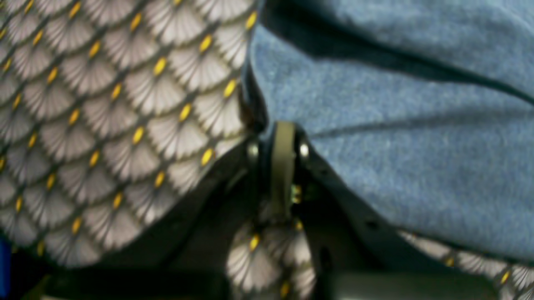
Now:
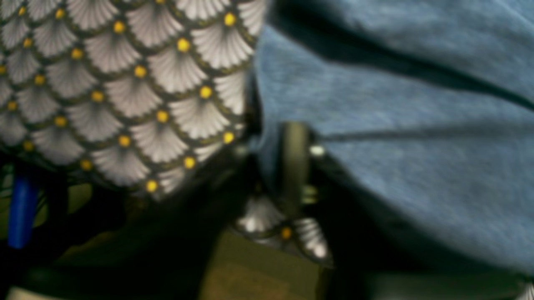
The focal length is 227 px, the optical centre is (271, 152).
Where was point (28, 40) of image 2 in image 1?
out of view
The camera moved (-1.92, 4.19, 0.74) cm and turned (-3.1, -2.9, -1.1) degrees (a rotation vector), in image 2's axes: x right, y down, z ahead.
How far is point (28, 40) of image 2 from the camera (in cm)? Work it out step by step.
In image 1: out of view, so can't triangulate
Depth: about 12.6 cm
